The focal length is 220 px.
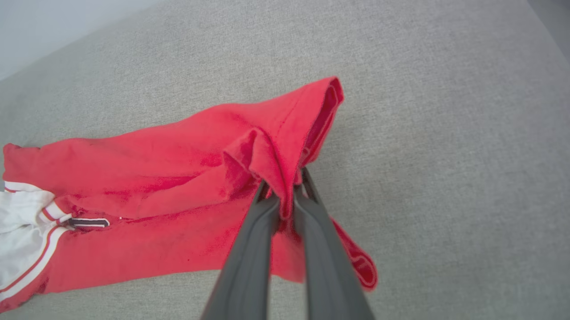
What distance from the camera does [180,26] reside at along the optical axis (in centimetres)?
28.8

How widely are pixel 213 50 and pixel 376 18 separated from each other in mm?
180

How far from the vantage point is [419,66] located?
0.631 feet

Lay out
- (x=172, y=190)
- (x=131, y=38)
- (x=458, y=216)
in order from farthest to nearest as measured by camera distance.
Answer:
1. (x=131, y=38)
2. (x=172, y=190)
3. (x=458, y=216)

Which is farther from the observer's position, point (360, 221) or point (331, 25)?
point (331, 25)

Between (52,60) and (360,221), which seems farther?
(52,60)

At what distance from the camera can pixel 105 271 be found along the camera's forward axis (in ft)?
0.68

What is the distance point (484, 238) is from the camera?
0.491 feet

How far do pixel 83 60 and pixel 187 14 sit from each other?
194mm

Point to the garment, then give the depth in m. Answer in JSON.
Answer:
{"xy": [156, 178], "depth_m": 0.207}

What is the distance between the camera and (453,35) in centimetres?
19.4

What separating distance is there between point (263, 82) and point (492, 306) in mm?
257

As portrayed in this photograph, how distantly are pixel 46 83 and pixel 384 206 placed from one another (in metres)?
0.53

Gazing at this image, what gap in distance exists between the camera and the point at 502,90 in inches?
6.78

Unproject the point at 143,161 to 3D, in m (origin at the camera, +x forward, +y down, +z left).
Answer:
(0.211, 0.005, 0.138)

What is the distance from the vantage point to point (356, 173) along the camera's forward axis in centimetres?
17.9

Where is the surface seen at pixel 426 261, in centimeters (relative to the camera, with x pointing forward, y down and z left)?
(15.5, 7.7, -10.5)

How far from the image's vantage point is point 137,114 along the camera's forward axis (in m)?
0.25
